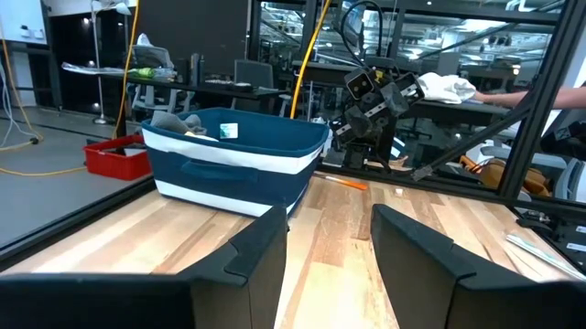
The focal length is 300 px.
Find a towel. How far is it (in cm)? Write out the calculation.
Position in the image: (449, 90)
Endpoints: (444, 103), (447, 76)
Apparent size = √((447 - 444)² + (103 - 76)²) = 27 px
Real size ≈ 7.7 cm
Depth = focal length × real size / apparent size = 300 × 7.7 / 27 = 85.6 cm
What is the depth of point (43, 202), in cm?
180.3
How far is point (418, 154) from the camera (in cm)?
86.4
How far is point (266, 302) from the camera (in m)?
0.072
